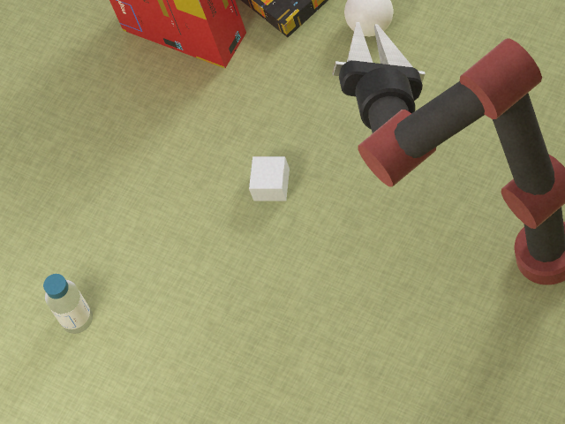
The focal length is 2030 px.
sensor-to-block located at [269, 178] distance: 8.9 ft
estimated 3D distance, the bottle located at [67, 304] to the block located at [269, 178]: 1.0 ft
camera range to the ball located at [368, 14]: 9.1 ft
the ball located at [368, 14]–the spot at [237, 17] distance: 0.6 ft
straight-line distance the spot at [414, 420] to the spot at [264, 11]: 2.1 ft
